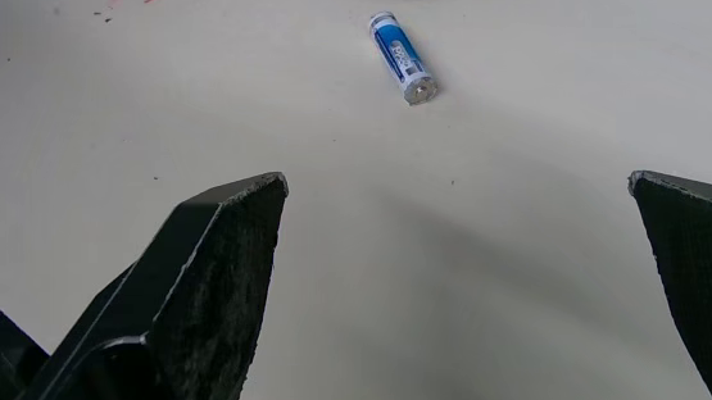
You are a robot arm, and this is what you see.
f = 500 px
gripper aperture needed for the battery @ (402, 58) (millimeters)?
I'd put it at 14 millimeters.

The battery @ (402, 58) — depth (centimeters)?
It's about 20.6 centimeters away.

